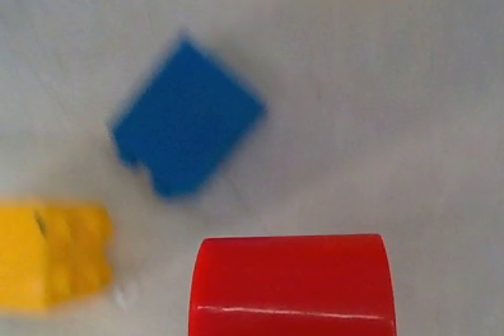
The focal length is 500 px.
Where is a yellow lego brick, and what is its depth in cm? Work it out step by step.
Location: (27, 256)
Edge pixels: (18, 311), (19, 201)
Size in pixels = √((19 - 18)² + (311 - 201)²) = 110 px
Actual size ≈ 3.1 cm
Depth = focal length · actual size / size in pixels = 500 · 3.1 / 110 = 14.1 cm
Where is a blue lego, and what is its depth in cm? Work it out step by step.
Location: (194, 112)
Edge pixels: (144, 166), (227, 70)
Size in pixels = √((227 - 144)² + (166 - 70)²) = 127 px
Actual size ≈ 3.8 cm
Depth = focal length · actual size / size in pixels = 500 · 3.8 / 127 = 15.0 cm
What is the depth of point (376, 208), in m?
0.155
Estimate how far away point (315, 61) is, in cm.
15.7
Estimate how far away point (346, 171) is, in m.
0.156
